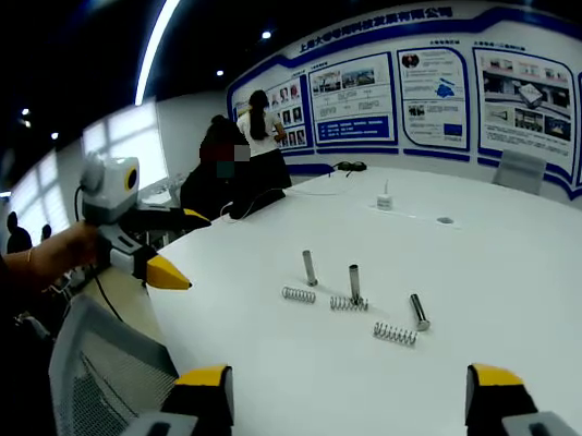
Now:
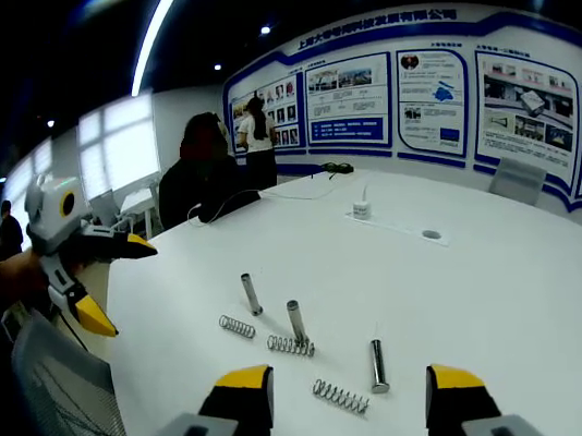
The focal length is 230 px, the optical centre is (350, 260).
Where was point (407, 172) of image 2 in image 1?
[415, 168]
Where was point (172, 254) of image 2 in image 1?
[218, 246]
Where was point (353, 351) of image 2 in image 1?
[398, 304]
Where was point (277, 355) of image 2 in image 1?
[338, 312]
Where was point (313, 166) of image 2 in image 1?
[322, 165]
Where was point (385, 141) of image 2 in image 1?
[391, 138]
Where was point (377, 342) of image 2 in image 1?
[415, 296]
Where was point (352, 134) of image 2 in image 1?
[359, 133]
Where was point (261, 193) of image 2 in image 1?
[285, 191]
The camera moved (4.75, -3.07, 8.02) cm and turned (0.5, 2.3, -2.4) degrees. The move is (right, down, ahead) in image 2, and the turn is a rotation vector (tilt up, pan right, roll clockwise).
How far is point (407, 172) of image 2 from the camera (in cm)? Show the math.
Match in image 1: (415, 168)
Lens distortion: too large to triangulate
Depth ≈ 219.1 cm
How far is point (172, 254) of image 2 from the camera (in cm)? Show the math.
Match in image 1: (218, 246)
Lens distortion: too large to triangulate
Depth ≈ 42.9 cm
